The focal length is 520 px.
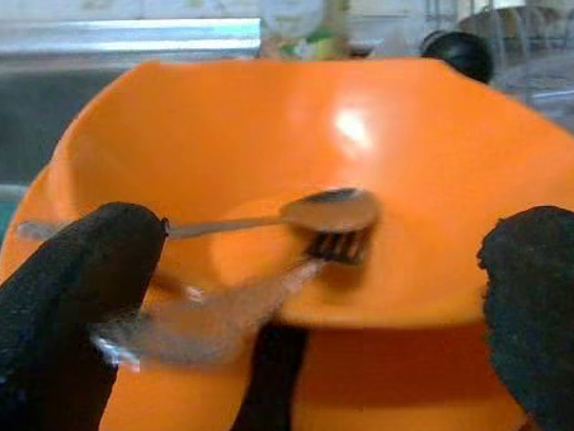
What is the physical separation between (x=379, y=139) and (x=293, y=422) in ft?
0.486

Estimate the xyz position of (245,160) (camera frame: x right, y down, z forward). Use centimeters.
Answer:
(-2.0, -2.7, 24.8)

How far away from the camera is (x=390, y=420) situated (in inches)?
5.73

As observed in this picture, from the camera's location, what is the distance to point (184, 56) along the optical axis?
0.500 m

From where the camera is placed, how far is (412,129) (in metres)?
0.246

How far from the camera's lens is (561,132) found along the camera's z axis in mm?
195

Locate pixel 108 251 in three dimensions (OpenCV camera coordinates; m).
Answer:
(-0.028, 0.005, 0.080)

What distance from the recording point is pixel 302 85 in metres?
0.263

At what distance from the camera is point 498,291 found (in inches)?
3.68

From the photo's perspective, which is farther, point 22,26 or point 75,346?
point 22,26

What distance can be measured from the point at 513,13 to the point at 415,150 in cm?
23.5

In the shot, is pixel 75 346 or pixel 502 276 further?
pixel 502 276

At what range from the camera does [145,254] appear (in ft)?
0.307

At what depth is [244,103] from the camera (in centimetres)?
25.4

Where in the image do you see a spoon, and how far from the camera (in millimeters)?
(295, 216), 227 millimeters

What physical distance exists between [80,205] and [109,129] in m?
0.069

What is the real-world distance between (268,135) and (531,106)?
0.559 feet

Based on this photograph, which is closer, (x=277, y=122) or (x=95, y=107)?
(x=95, y=107)
